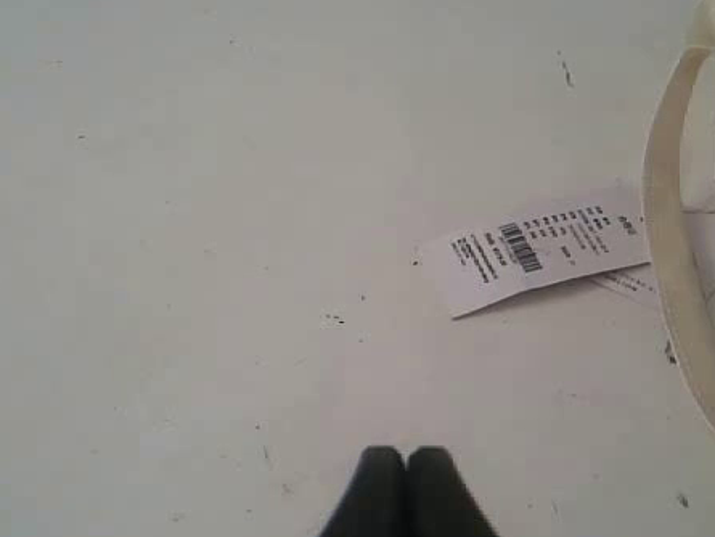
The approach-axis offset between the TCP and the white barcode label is 0.236 m.
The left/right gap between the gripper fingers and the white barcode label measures 0.061 m to the right.
